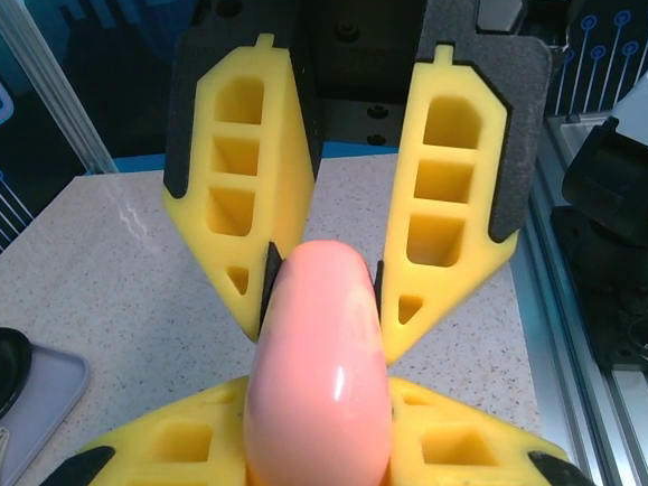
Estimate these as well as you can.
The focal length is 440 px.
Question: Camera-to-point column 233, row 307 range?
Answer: I'd estimate 91 millimeters.

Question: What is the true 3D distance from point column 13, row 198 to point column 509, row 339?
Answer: Close to 718 millimeters.

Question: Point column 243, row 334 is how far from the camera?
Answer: I'd estimate 443 millimeters.

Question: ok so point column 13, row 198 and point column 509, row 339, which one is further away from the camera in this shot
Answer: Farther: point column 13, row 198

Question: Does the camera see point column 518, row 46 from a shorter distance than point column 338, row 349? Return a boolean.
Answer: False

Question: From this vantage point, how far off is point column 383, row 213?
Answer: Point column 383, row 213 sits about 543 millimeters away.

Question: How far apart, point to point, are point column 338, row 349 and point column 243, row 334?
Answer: Estimated: 398 millimeters.

